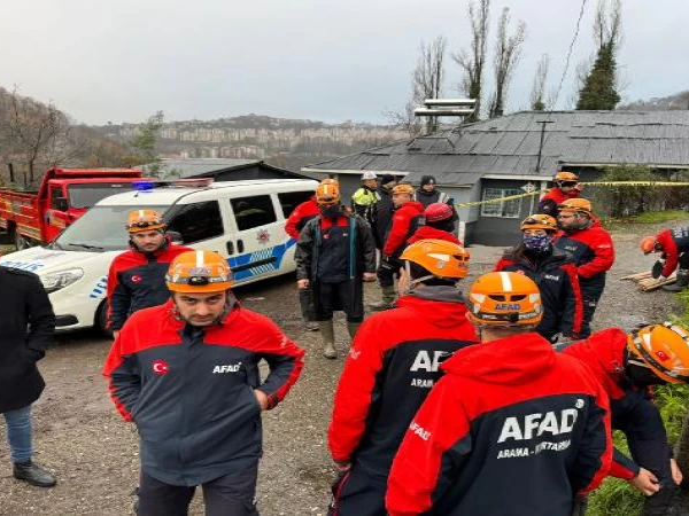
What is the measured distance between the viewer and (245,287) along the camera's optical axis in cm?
896

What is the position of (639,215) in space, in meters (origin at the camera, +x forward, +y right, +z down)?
(15.76, 8.88, -1.30)

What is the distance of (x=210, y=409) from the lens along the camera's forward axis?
2.31 m

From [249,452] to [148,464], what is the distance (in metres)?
0.44

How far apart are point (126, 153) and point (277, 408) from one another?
86.8 feet

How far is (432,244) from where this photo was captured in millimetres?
2414

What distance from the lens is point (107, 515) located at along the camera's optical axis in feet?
11.1

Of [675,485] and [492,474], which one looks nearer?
[492,474]

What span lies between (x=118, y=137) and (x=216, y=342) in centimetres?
3475

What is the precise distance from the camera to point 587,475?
1.98 m

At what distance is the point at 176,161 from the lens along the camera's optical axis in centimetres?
3032

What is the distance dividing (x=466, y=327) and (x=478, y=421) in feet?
1.97

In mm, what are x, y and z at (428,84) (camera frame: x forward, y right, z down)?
(41503, 6647, -13697)

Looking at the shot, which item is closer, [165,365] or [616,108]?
[165,365]

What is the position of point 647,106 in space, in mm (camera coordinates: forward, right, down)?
(37210, 21535, -10828)

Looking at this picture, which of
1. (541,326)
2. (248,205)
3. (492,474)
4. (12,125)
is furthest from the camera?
(12,125)

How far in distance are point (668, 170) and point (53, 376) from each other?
20957 millimetres

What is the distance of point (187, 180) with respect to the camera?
8512 millimetres

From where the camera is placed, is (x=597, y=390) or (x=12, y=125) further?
(x=12, y=125)

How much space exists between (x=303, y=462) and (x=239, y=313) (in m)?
1.98

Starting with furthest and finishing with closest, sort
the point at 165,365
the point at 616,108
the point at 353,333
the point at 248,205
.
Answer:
1. the point at 616,108
2. the point at 248,205
3. the point at 353,333
4. the point at 165,365

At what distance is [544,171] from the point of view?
68.7 ft

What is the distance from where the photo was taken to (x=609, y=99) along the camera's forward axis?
36.4m
